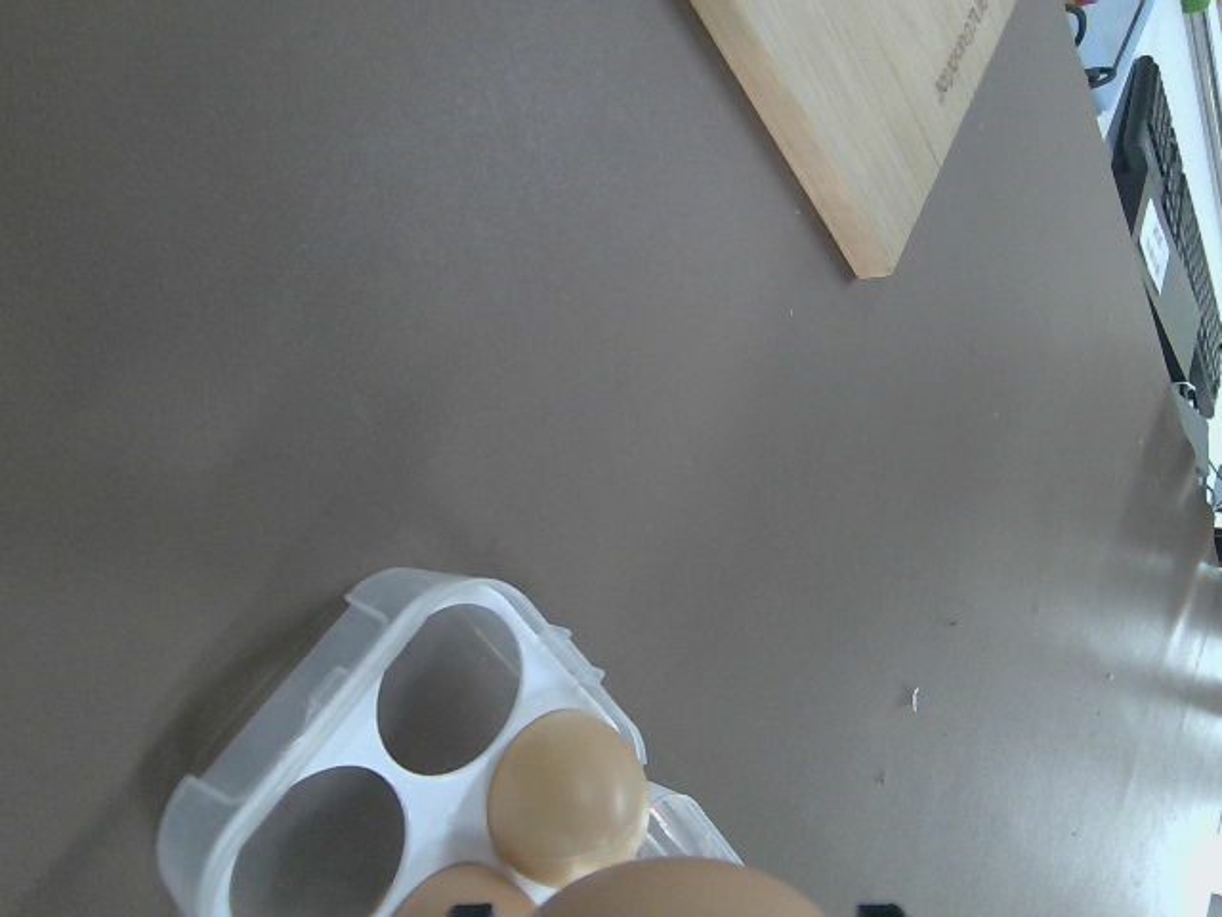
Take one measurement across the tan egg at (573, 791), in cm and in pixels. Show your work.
True span ≈ 4.1 cm
Opposite edges: (489, 828), (640, 764)
Span in pixels = √((640 - 489)² + (828 - 764)²) = 164 px
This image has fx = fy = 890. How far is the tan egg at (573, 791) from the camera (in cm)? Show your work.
Distance = focal length · true span / span in pixels = 890 · 4.1 / 164 = 22.2 cm
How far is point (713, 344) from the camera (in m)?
0.324
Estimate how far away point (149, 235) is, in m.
0.191
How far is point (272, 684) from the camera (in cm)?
21.2
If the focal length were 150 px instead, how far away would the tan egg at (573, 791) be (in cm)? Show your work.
Distance = focal length · true span / span in pixels = 150 · 4.1 / 164 = 3.8 cm
